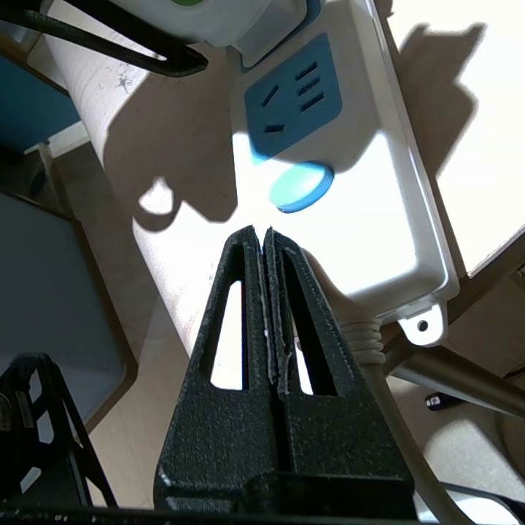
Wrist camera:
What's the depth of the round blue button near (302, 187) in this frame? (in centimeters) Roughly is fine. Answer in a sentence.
The camera sees the round blue button near (302, 187) at a depth of 13 centimeters.
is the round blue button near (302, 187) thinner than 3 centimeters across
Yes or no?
yes
